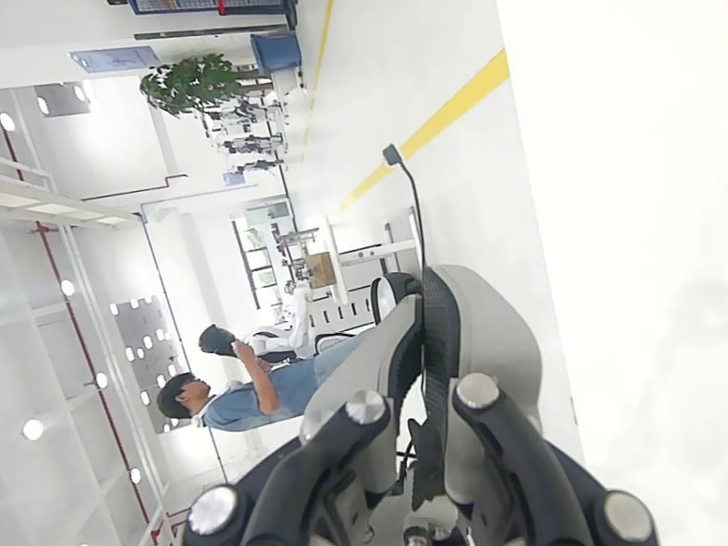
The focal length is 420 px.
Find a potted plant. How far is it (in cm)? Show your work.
Location: (177, 89)
Endpoints: (145, 97), (237, 69)
Span in the image = sqrt((237 - 145)^2 + (97 - 69)^2) = 96 px
Actual span ≈ 113.1 cm
Distance = focal length * actual span / span in the image = 420 * 113.1 / 96 = 494.8 cm
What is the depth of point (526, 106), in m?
0.363
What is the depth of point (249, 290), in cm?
639.7
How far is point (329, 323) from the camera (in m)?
3.528
